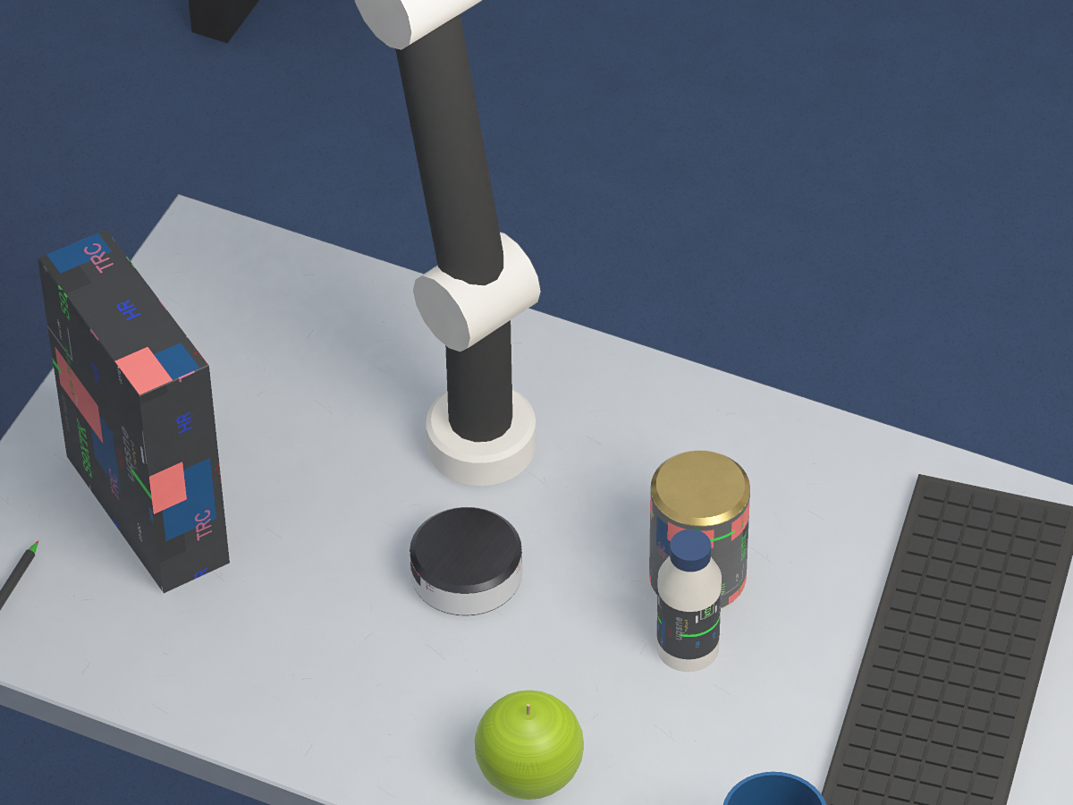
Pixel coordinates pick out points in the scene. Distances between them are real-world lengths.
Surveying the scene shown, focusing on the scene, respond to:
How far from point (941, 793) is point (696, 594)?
22.9 centimetres

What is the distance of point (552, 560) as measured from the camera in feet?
10.16

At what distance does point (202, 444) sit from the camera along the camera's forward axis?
298.6 centimetres

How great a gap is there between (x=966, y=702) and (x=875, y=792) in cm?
11.0

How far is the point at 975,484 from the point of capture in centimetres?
314.4

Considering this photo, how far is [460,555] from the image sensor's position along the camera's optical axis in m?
3.06

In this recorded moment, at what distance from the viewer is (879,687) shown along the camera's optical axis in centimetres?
299.1

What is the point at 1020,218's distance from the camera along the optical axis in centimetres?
423.4

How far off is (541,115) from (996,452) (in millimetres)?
662

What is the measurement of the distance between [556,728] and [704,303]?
130.6 cm

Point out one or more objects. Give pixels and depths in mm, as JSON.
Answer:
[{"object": "bottle", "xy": [688, 604], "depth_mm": 2964}, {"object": "can", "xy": [705, 507], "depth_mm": 2987}]

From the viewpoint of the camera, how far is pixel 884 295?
416.2cm

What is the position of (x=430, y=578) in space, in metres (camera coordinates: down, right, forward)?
(0.132, -0.080, 3.043)

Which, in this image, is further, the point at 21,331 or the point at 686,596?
the point at 21,331

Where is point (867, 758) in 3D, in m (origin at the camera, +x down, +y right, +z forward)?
(0.259, 0.241, 2.948)

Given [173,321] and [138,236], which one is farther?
[138,236]

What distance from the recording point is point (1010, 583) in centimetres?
305.5
